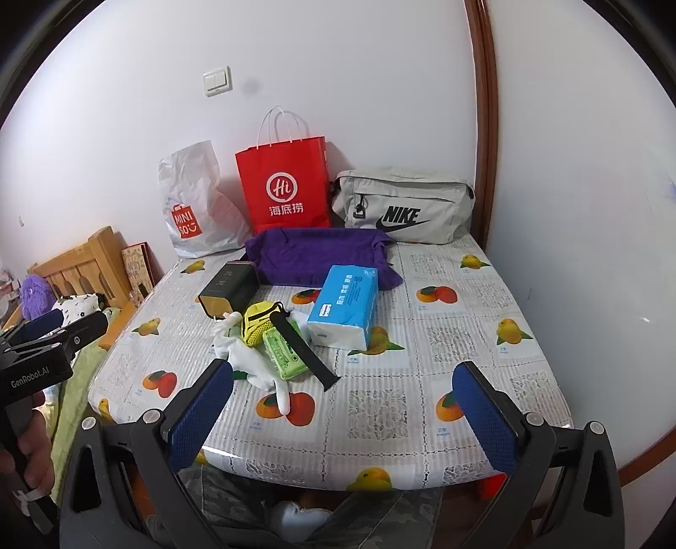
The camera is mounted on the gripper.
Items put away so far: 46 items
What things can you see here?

There is a white plastic bag, a red paper bag, a Nike bag, a purple cloth, a dark box, a blue pack, a green pack, a black strap and a soft white and yellow item on a table.

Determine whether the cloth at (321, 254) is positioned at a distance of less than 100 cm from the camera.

yep

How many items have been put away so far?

46 items

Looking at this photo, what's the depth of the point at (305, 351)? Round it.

36 cm

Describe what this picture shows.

A table with a fruit-patterned cover stands against a white wall, with bags along the back, smaller items in the middle and two gripper jaws in front.

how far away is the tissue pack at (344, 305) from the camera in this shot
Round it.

40 cm

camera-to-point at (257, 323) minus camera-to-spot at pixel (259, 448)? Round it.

11 cm

